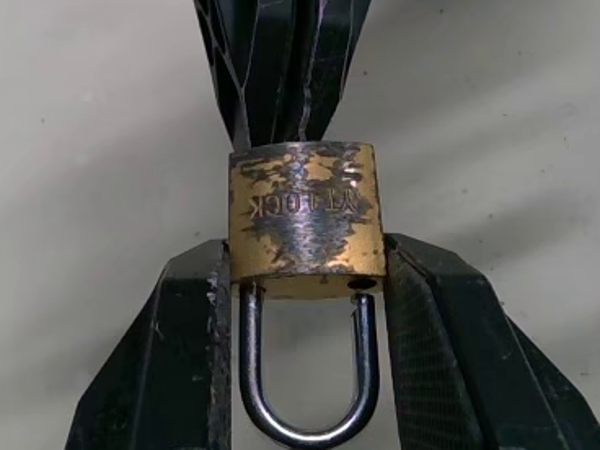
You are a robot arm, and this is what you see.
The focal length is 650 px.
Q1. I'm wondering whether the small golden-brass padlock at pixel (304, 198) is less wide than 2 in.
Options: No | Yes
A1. Yes

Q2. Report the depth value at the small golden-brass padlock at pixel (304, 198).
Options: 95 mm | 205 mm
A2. 95 mm

